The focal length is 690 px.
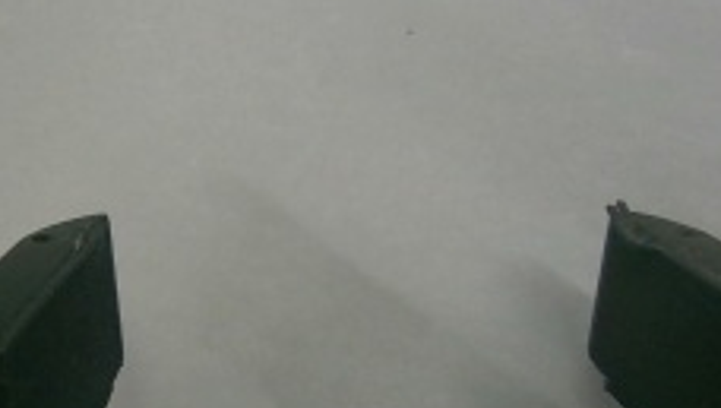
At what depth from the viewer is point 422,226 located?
5.66 inches

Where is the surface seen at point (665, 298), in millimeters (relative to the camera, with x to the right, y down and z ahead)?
(39, 12, 91)

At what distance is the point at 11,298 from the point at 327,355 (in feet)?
0.238

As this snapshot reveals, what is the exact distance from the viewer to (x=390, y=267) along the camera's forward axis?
14.1 cm

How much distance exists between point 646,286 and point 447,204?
5.5 centimetres

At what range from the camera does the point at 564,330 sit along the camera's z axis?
131mm

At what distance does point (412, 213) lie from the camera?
14.5 cm

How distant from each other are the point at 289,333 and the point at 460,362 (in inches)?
1.37

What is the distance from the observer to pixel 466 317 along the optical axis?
135mm

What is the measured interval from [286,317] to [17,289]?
0.069 meters

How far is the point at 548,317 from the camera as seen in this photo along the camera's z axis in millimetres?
133

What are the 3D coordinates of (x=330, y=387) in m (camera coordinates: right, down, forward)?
(-0.006, 0.036, 0.134)

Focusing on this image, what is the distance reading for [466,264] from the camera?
0.139 metres

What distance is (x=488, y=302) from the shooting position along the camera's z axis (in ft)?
0.445

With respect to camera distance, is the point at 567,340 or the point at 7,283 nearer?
the point at 7,283

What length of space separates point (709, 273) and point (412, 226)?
67 mm

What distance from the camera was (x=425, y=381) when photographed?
131 mm

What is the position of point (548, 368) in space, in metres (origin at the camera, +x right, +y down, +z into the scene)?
(0.035, 0.031, 0.129)

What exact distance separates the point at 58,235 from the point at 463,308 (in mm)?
77

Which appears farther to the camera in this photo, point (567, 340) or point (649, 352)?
point (567, 340)
